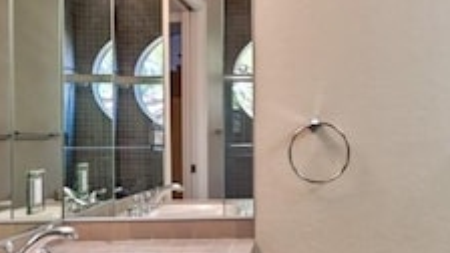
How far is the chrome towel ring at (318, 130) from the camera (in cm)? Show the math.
Edge pixels: (318, 118), (318, 185)
Physical size: about 22.2 cm
Size in the image = 185 - 118 = 67 px
Focal length: about 530 px
Distance = focal length * physical size / size in the image = 530 * 22.2 / 67 = 175.6 cm
